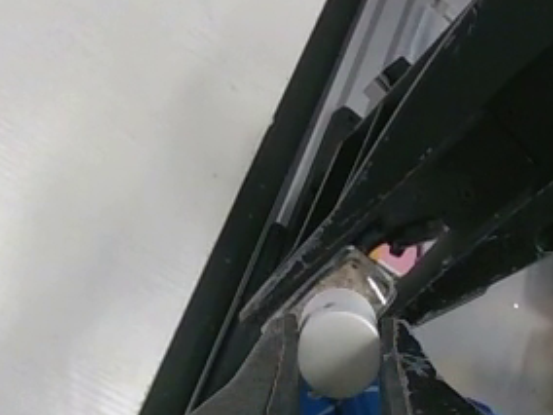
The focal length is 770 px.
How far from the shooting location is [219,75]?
0.615 m

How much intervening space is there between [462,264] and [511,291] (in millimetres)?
579

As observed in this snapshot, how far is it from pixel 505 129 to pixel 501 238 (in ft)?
0.116

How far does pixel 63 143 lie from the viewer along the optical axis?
0.524 meters

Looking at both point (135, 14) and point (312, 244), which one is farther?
point (135, 14)

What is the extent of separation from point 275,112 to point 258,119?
0.82 inches

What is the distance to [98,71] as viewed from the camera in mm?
555

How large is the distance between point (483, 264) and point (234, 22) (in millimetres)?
476

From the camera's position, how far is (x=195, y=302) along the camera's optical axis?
0.548m

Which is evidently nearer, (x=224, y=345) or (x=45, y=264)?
(x=45, y=264)

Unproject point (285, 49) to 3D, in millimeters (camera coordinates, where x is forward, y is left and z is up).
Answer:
(663, -9, 134)

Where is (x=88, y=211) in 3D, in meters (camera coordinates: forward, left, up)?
(0.520, 0.123, -0.003)

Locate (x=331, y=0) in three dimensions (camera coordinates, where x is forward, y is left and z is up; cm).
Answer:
(71.4, -5.2, 19.0)

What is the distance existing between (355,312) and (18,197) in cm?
40.2

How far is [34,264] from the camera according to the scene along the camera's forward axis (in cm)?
49.0

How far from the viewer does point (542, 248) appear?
19.9 centimetres

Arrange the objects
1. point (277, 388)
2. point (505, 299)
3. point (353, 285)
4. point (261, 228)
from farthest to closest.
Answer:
point (505, 299) → point (261, 228) → point (353, 285) → point (277, 388)

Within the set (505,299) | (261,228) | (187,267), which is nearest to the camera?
(187,267)

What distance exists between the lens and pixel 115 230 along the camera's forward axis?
20.81 inches

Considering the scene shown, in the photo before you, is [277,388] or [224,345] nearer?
[277,388]

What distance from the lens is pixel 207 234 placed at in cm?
56.8

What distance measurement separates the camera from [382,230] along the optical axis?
0.223m

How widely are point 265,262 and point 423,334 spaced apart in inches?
6.66
